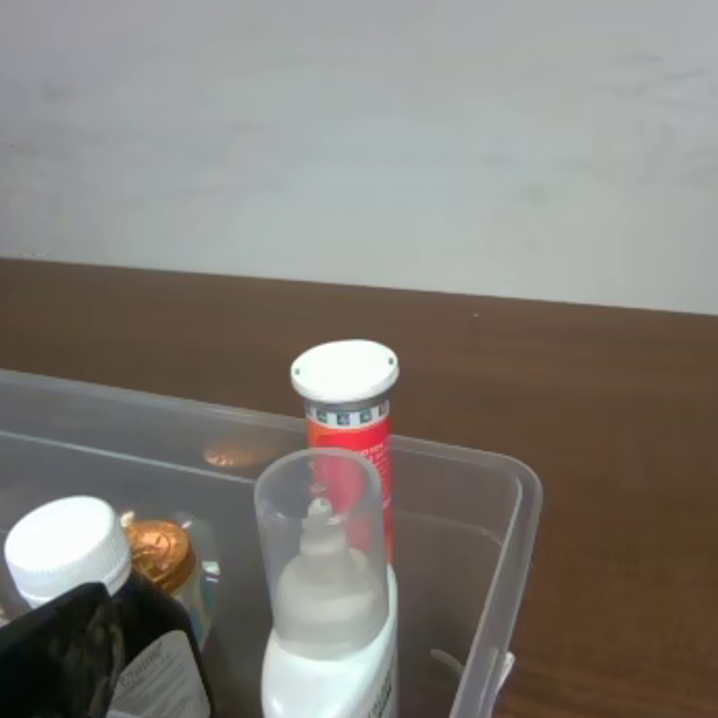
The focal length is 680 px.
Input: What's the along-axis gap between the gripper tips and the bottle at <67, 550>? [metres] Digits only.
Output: 0.078
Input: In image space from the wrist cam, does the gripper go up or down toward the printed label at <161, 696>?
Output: down
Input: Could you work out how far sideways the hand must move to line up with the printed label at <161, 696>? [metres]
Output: 0.095 left
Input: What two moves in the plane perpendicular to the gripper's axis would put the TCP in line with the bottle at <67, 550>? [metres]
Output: 0.106 left / 0.052 down
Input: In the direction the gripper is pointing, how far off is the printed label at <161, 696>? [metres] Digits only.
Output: 0.087
